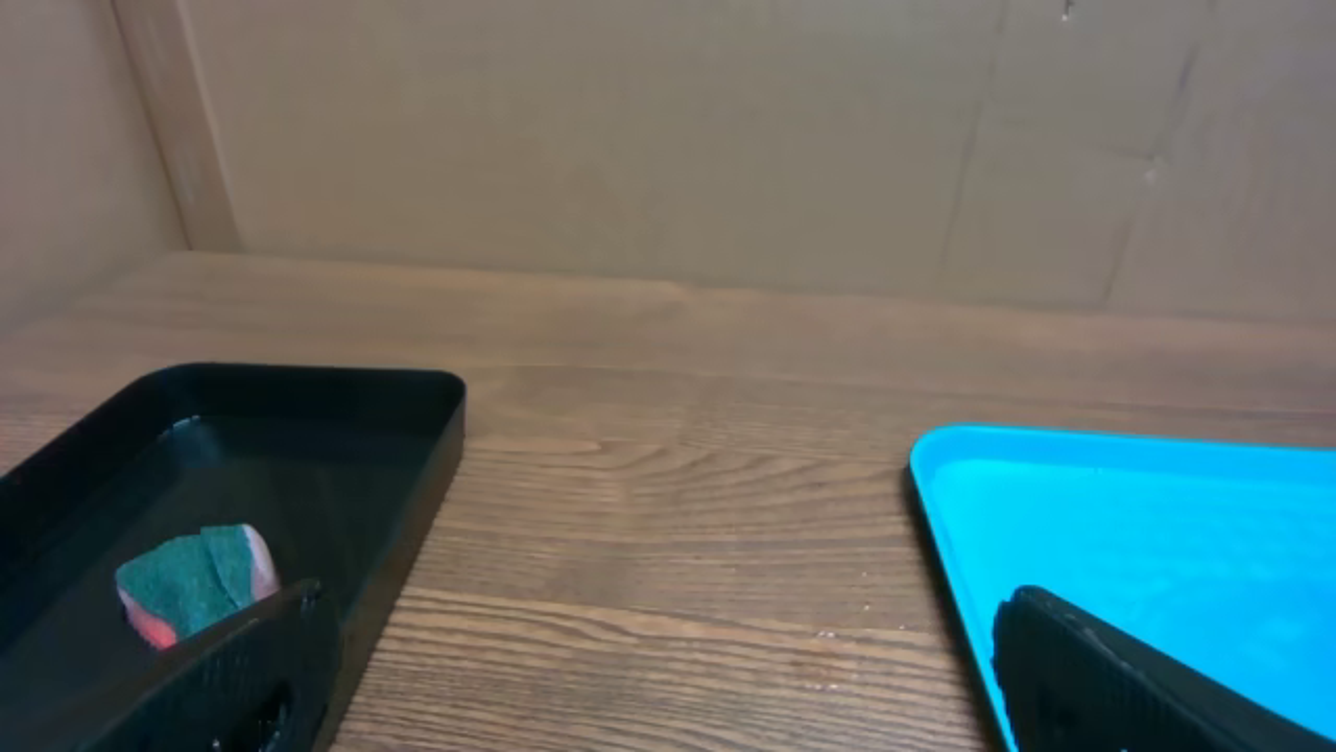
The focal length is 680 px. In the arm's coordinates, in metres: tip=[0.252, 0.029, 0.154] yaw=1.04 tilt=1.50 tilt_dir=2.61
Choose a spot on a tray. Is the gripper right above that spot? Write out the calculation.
Tray: pixel (1170, 521)
Spot straight below the gripper: below the image
Error right in the image ≈ 0.271 m
Error up in the image ≈ 0.203 m
Image right, in the arm's axes = (cos(yaw), sin(yaw)) = (cos(1.04), sin(1.04)) = (0.506, 0.862)
Image up, in the arm's axes = (-sin(yaw), cos(yaw)) = (-0.862, 0.506)
Move = error right × image right + error up × image up = 0.271 × (0.506, 0.862) + 0.203 × (-0.862, 0.506) = (-0.038, 0.336) m
Goal = tip + move = (0.252, 0.029) + (-0.038, 0.336) = (0.214, 0.365) m
Length of the move = √((-0.038)² + 0.336²) = 0.338 m
Lined up (within 0.02 m)? 0.338 ≥ 0.02, so no
